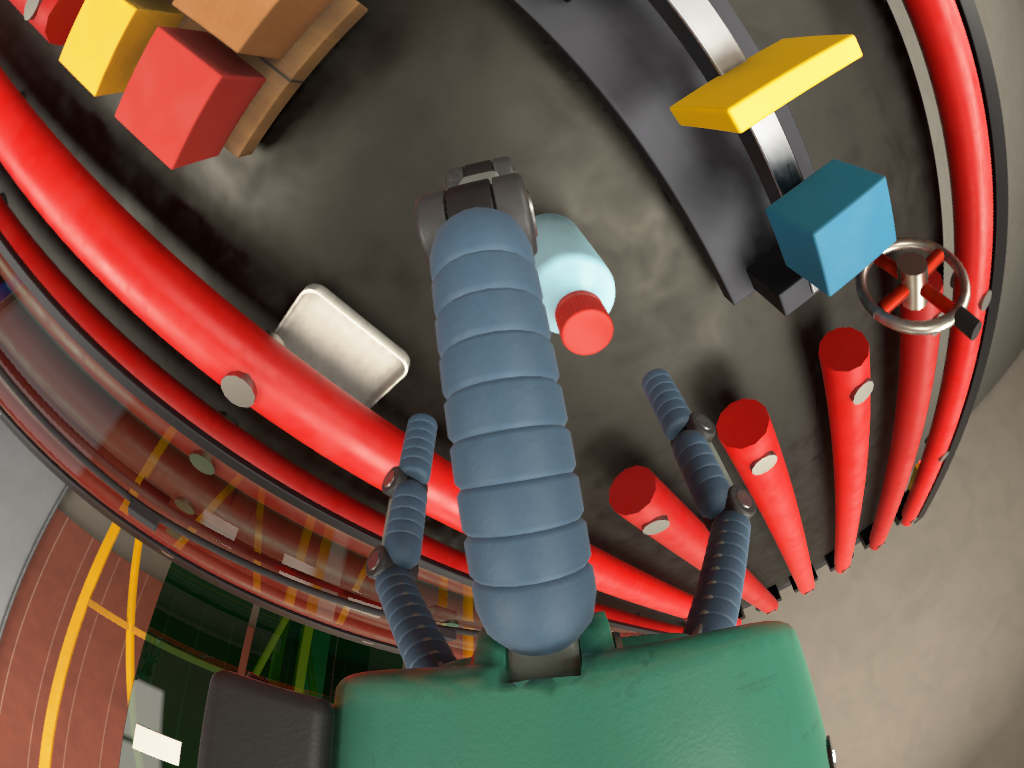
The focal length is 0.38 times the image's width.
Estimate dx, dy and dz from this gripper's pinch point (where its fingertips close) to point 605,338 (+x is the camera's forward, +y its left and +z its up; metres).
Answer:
(0.022, -0.043, 0.005)

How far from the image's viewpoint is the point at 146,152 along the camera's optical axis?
205mm

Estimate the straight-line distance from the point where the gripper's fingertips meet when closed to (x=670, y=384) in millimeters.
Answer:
73

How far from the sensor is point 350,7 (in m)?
0.157

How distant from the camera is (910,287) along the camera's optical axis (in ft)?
0.555

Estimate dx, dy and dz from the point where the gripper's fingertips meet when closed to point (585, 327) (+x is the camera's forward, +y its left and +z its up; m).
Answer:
(0.017, -0.031, 0.010)

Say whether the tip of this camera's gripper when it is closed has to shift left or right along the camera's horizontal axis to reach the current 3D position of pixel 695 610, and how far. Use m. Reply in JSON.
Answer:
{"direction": "right", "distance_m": 0.048}

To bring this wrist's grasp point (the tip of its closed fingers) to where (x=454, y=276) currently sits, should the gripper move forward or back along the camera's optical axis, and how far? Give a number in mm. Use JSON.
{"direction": "back", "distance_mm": 126}

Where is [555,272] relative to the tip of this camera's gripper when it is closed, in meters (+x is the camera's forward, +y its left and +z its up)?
(0.037, -0.019, 0.045)

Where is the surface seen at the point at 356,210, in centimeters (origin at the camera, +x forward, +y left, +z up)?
(28.3, 13.0, 14.5)

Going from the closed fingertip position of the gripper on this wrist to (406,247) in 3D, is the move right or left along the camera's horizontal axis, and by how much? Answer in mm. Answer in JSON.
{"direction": "left", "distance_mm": 96}

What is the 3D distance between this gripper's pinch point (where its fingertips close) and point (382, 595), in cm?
12.2

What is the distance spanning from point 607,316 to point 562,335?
25 mm

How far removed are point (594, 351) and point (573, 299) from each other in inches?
1.17

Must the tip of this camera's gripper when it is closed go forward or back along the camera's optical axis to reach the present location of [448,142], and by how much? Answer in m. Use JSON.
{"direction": "forward", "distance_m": 0.081}

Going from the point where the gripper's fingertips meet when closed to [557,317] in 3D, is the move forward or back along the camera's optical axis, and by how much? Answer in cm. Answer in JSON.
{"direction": "forward", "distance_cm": 3.0}

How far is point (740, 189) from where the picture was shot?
9.77 inches

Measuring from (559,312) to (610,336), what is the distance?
1.17 inches

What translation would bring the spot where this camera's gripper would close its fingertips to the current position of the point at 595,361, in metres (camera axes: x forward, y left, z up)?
(0.218, -0.080, 0.005)

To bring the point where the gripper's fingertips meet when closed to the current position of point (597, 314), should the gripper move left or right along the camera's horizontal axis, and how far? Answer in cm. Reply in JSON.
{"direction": "right", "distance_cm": 3.7}
